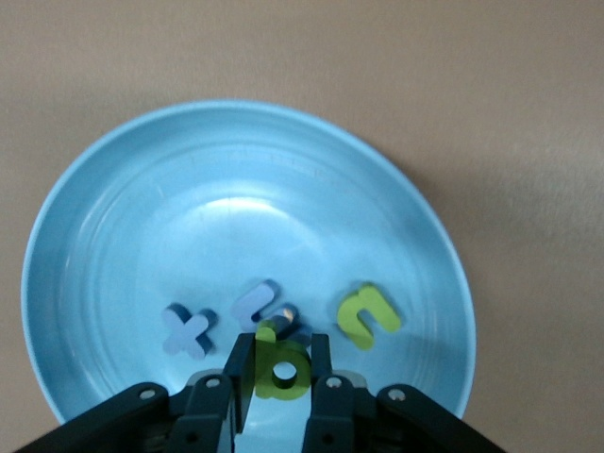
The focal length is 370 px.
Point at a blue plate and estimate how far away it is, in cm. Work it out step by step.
Location: (202, 200)
Edges: (25, 261), (457, 256)
Apparent size = √((457 - 25)² + (261 - 256)²) = 432 px
Real size ≈ 18.2 cm
Distance = focal length × real size / apparent size = 370 × 18.2 / 432 = 15.6 cm
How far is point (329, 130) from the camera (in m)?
0.133
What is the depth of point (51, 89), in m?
0.174
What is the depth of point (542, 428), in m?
0.170
